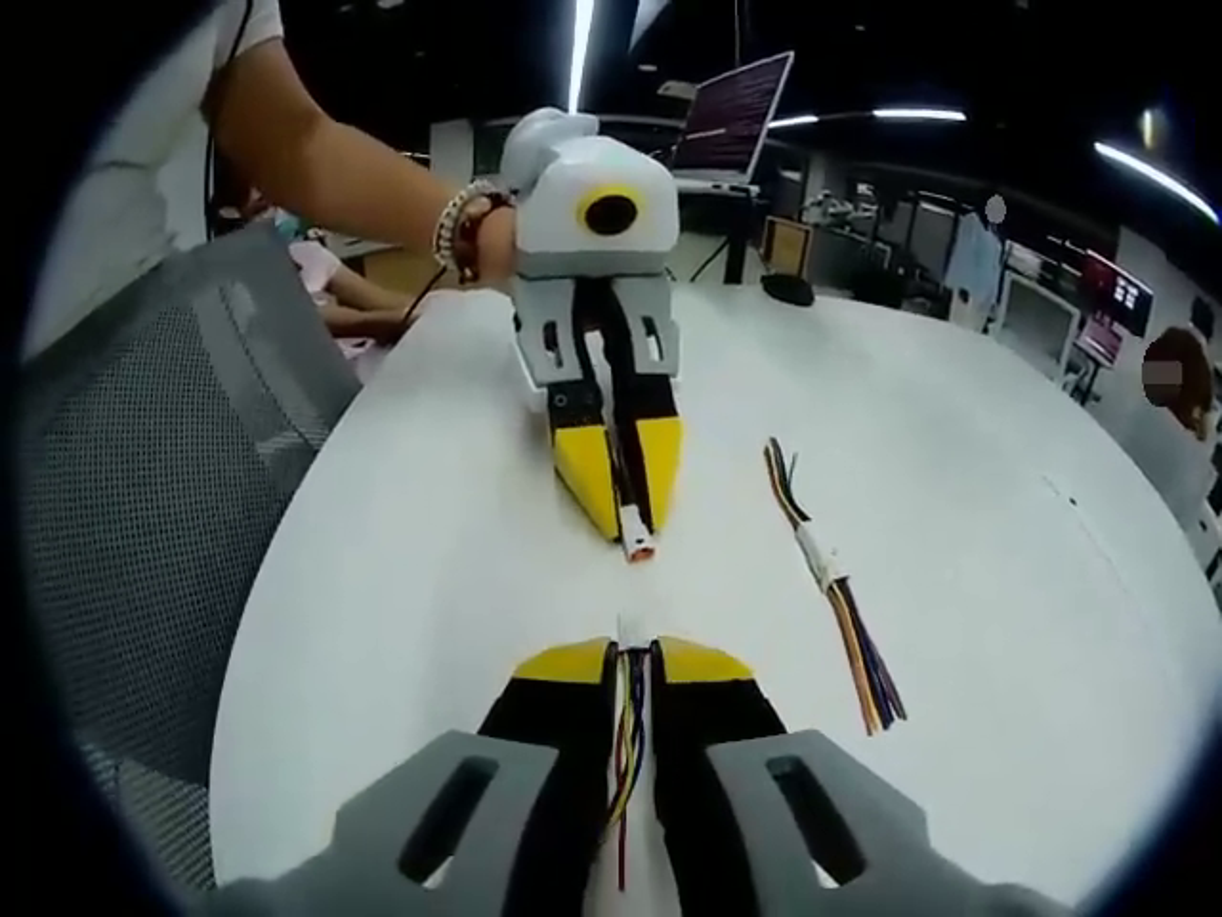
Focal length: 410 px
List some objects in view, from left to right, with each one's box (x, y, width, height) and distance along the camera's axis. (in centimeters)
1. beaded bracelet: [432, 180, 72, 91], 20.3 cm
2. black computer mouse: [760, 273, 55, 35], 48.9 cm

